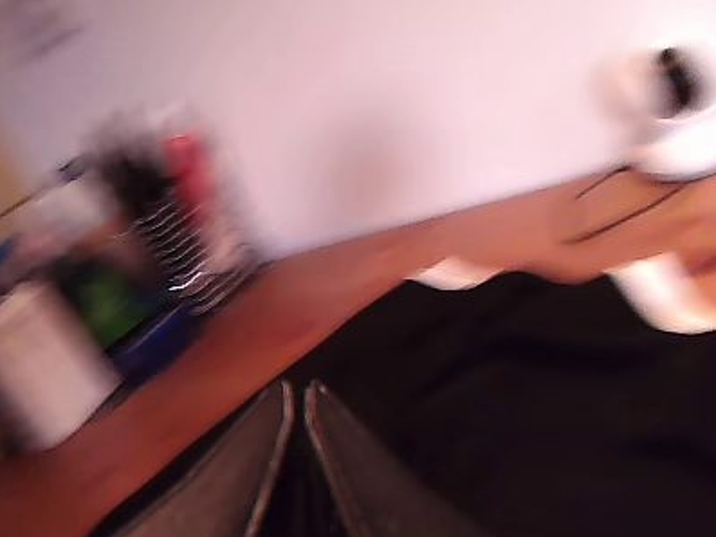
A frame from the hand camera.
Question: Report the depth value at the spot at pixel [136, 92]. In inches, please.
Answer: 42.4 in

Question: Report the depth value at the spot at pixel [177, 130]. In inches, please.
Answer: 42.2 in

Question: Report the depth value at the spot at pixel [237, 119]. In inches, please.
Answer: 40.9 in

